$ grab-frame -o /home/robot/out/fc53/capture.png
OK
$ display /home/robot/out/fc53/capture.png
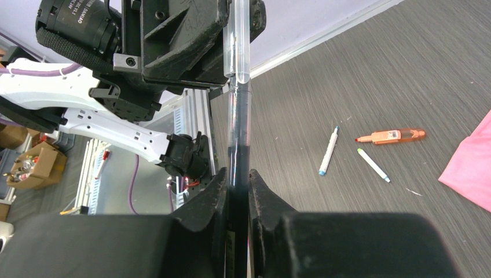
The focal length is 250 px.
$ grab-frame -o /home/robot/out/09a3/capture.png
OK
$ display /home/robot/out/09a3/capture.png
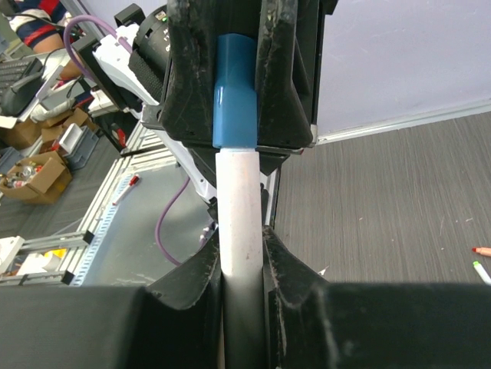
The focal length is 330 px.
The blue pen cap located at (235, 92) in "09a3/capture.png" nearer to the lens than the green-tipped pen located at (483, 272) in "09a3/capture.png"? Yep
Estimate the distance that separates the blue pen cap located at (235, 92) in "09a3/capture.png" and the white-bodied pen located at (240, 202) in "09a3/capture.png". 0.033 m
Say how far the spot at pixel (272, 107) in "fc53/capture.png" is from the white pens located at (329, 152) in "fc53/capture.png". 0.199 m
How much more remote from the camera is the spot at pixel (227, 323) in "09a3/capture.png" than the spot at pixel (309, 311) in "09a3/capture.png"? 0.056 m
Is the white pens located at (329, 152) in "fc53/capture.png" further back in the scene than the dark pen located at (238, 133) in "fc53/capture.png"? Yep
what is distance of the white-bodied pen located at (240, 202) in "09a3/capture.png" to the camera 0.093 m
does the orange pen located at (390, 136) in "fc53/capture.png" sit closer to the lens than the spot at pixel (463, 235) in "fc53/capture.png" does Nope
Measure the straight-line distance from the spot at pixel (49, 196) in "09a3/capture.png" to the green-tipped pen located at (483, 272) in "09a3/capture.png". 3.000 m
